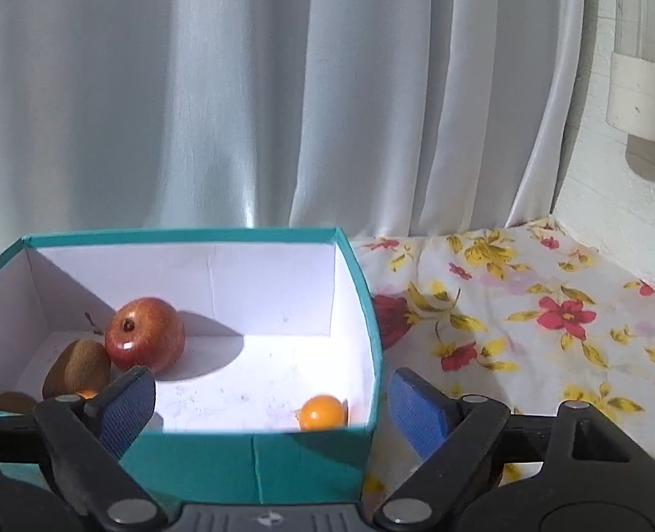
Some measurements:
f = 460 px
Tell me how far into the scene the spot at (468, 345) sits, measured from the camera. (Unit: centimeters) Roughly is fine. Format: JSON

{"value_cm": 41}

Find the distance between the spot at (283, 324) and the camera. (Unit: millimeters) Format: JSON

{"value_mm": 410}

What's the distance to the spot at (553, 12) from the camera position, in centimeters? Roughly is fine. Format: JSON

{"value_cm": 47}

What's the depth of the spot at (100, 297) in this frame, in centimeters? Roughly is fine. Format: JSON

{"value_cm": 39}

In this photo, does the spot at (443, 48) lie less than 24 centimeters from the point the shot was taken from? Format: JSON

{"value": false}

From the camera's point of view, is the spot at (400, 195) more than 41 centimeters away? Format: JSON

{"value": true}

